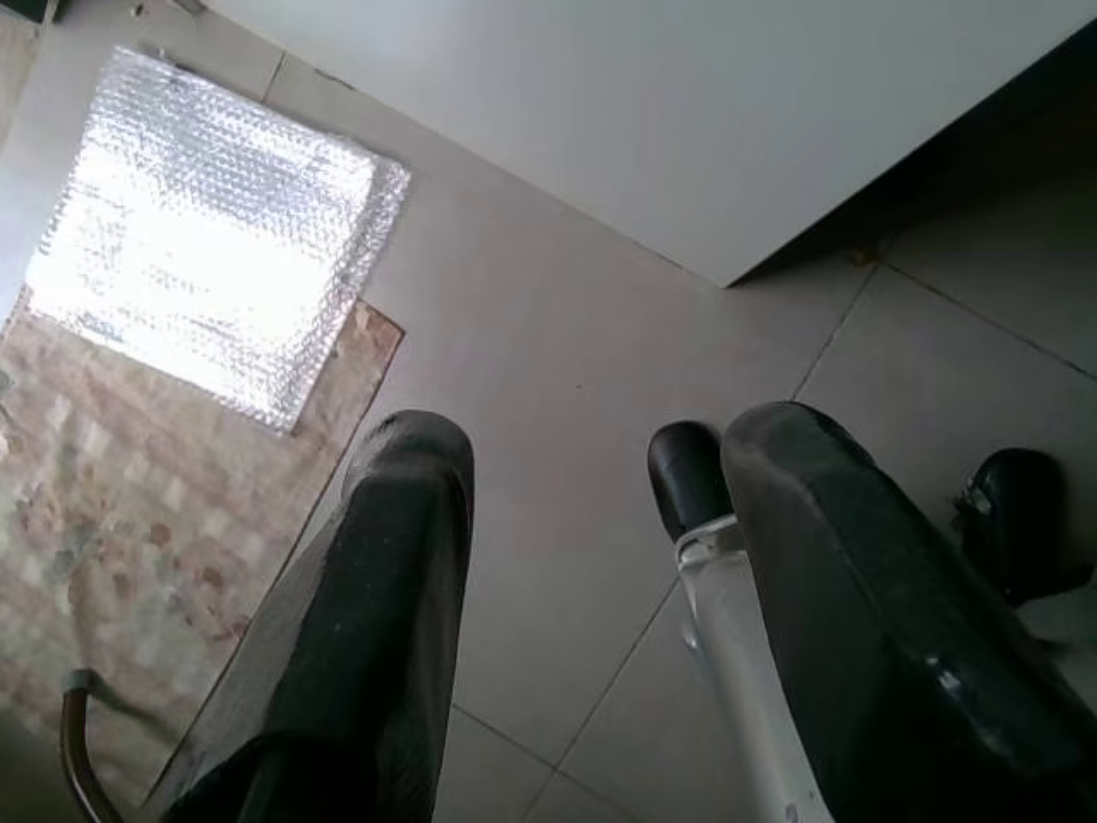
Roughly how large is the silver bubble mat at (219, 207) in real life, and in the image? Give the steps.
Real size ≈ 28.9 cm
Endpoints: (150, 365), (264, 108)
Size in the image = √((264 - 150)² + (365 - 108)²) = 281 px
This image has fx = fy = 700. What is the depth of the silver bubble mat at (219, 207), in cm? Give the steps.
Distance = focal length · real size / size in the image = 700 · 28.9 / 281 = 72.0 cm
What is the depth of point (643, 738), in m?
0.701
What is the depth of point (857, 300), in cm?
63.1
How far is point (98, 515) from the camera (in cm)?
75.9
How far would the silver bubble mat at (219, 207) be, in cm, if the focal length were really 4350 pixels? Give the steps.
Distance = focal length · real size / size in the image = 4350 · 28.9 / 281 = 447.4 cm
